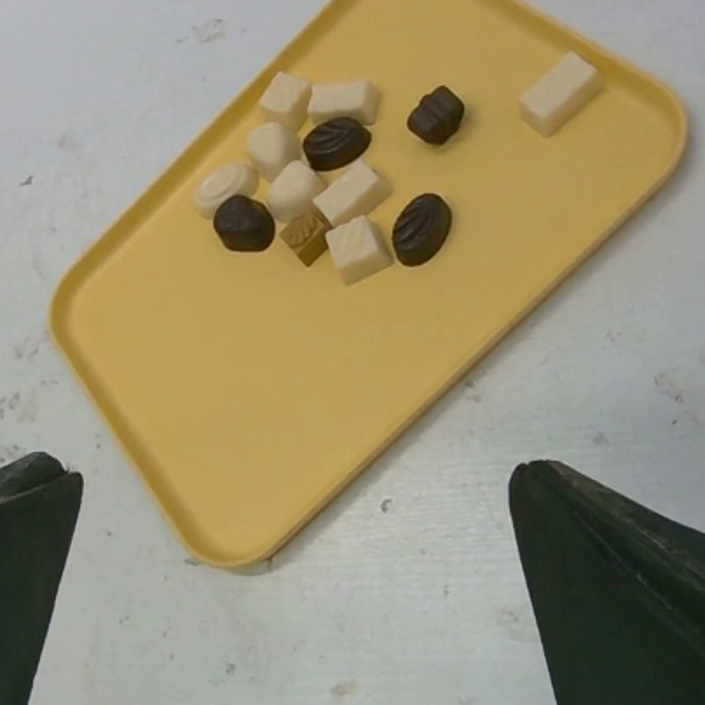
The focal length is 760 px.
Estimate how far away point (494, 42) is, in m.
0.391
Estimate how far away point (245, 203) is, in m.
0.411
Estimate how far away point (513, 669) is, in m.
0.301
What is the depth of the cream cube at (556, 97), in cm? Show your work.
True size ≈ 3.7 cm
Edge pixels: (529, 123), (591, 65)
Apparent size = √((591 − 529)² + (123 − 65)²) = 85 px
Depth = focal length × true size ÷ apparent size = 760 × 3.7 ÷ 85 = 33.1 cm
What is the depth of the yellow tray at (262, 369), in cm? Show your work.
True size ≈ 30.8 cm
Edge pixels: (128, 451), (563, 27)
Apparent size = √((563 − 128)² + (451 − 27)²) = 607 px
Depth = focal length × true size ÷ apparent size = 760 × 30.8 ÷ 607 = 38.6 cm
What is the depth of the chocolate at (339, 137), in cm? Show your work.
True size ≈ 3.3 cm
Edge pixels: (311, 166), (357, 120)
Apparent size = √((357 − 311)² + (166 − 120)²) = 65 px
Depth = focal length × true size ÷ apparent size = 760 × 3.3 ÷ 65 = 38.6 cm
